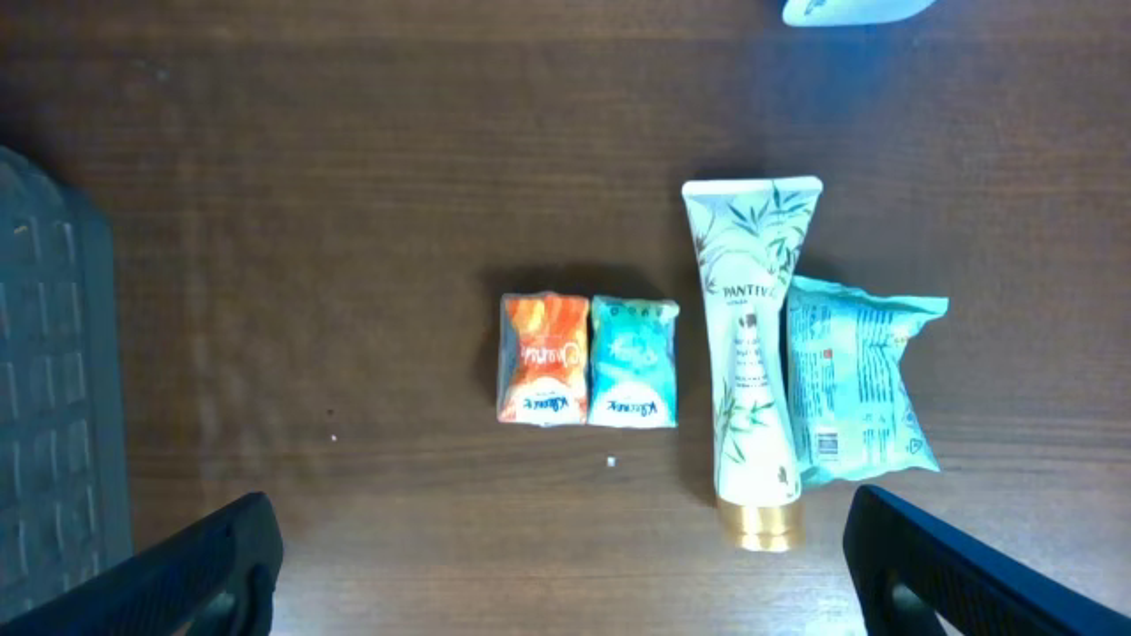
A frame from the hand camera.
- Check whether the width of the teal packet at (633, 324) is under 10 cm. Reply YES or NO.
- YES
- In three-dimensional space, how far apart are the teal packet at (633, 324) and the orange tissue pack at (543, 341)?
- About 5.2 cm
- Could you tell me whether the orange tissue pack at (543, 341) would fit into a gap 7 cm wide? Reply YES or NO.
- YES
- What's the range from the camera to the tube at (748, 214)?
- About 32.0 cm
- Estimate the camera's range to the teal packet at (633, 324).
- About 32.5 cm
